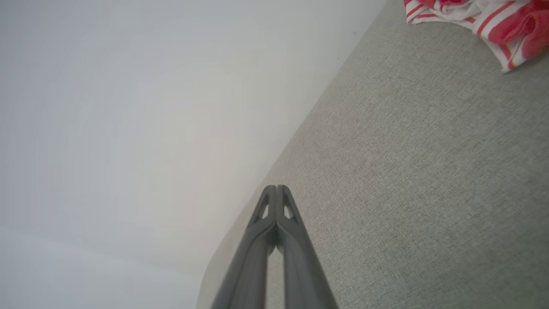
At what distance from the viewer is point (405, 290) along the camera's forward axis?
0.457 feet

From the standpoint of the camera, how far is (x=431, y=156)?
15.7cm

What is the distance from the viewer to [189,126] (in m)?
0.576

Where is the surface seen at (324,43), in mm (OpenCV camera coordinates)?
(124, -271, 519)

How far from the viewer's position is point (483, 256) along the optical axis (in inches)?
4.40

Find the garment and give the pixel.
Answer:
(476, 17)

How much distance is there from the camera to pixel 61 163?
56.8cm

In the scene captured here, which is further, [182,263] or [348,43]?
[182,263]

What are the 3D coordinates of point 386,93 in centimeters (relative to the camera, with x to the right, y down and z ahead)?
(12.0, -6.4, 22.4)

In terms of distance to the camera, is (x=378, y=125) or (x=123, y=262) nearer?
(x=378, y=125)

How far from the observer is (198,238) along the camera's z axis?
856mm

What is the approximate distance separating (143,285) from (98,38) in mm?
1033

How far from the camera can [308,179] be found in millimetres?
289

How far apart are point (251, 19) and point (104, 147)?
515 millimetres

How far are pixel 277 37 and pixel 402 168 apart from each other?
453 mm

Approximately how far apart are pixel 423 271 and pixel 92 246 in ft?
3.510

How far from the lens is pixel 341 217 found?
211 millimetres

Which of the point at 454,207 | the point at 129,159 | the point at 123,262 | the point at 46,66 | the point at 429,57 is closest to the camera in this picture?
the point at 454,207
